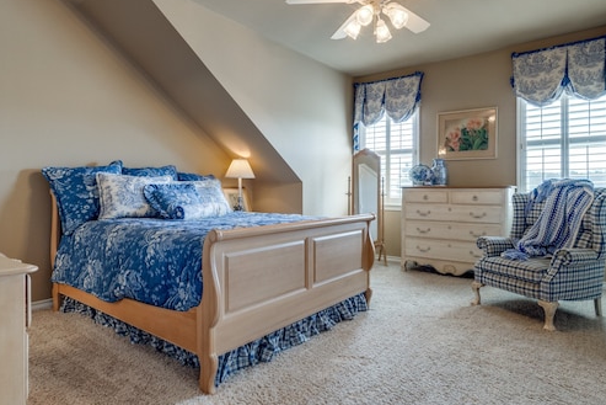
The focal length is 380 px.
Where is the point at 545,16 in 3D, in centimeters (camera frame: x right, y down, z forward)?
(222, -170, 337)

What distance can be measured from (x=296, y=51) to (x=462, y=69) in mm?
1982

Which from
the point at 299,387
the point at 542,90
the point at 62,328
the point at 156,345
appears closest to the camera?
the point at 299,387

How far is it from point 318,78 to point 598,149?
3.13 metres

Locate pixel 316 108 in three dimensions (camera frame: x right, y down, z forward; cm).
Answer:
(18, -117, 476)

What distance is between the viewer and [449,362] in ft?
7.14

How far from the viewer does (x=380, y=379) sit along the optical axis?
79.0 inches

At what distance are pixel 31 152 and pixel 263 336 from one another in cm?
249

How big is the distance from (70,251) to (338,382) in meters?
2.31

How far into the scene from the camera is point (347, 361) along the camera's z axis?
87.6 inches

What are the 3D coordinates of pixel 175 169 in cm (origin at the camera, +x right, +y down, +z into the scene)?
(-128, -34, 393)

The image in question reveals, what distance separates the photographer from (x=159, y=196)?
316 cm

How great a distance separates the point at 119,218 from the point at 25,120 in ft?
3.62

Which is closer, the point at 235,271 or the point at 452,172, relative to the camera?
the point at 235,271

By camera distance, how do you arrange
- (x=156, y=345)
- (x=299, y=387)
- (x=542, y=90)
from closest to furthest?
(x=299, y=387), (x=156, y=345), (x=542, y=90)

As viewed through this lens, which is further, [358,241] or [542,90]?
[542,90]

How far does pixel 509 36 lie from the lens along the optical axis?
3813 mm

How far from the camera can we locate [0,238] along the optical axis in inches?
122

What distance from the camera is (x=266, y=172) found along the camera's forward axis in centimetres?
473

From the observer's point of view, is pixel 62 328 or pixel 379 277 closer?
pixel 62 328

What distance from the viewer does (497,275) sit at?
2.96 m

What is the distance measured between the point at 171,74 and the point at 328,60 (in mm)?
1928

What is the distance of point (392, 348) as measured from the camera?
7.79 feet
